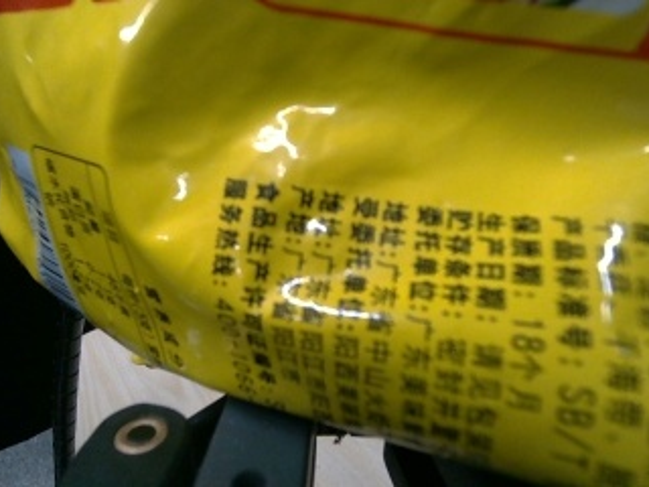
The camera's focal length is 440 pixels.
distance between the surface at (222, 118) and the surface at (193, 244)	1.8 cm
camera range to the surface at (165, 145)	6.2 cm
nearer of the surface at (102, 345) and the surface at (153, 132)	the surface at (153, 132)
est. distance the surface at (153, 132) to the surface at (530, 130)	5.1 cm
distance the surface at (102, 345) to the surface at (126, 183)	35.4 cm
